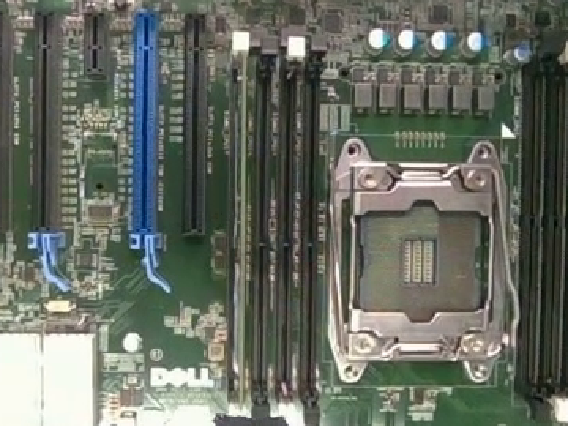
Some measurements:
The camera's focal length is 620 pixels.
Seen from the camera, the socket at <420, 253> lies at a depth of 27.0 cm.
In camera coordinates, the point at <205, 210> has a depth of 26.3 cm.
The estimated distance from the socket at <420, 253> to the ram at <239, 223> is 7.8 cm.
